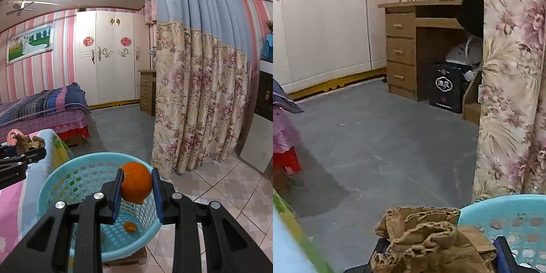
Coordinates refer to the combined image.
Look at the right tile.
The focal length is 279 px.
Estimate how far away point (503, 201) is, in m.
0.286
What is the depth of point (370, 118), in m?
1.753
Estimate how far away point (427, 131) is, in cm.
158.6
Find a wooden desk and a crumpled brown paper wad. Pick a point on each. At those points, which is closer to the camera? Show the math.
Wooden desk: at (413, 38), depth ≈ 173.8 cm
Crumpled brown paper wad: at (435, 263), depth ≈ 8.9 cm
Comparison: 8.9 < 173.8
Answer: crumpled brown paper wad
